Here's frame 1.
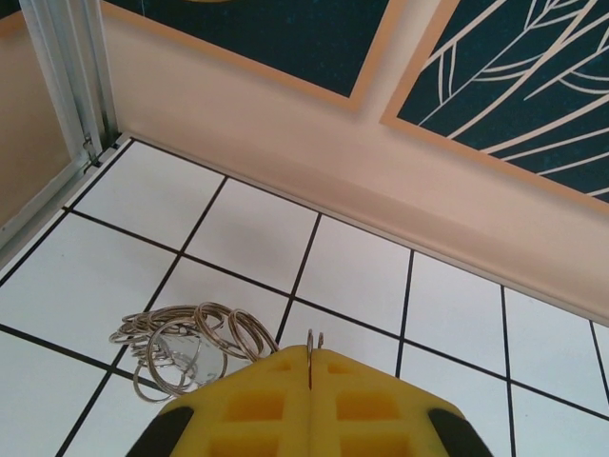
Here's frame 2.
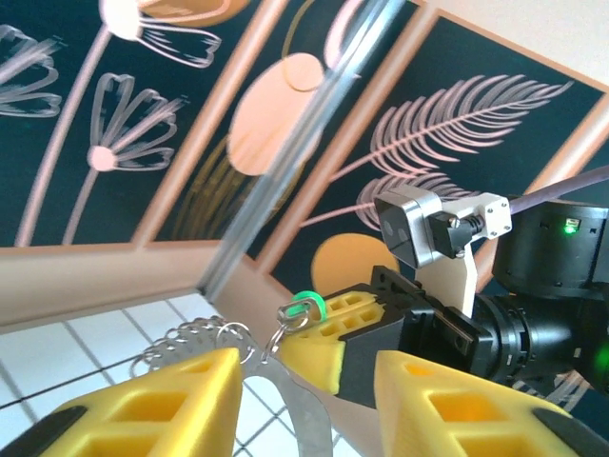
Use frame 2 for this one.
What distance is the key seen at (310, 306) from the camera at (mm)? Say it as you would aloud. two hundred seventeen millimetres
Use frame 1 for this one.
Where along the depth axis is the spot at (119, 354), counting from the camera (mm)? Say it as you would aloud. two hundred fifty-seven millimetres
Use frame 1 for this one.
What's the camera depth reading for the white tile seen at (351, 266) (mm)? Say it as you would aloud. three hundred forty-nine millimetres
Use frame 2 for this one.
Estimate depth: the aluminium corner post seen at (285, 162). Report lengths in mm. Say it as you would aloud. seven hundred ninety-two millimetres
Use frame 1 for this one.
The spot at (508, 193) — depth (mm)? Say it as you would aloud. three hundred thirty-one millimetres
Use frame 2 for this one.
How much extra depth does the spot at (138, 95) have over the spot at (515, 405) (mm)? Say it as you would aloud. three hundred eighty-five millimetres
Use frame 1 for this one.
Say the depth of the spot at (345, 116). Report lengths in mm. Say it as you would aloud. three hundred eighteen millimetres
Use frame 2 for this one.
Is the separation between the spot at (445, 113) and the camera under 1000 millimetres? yes
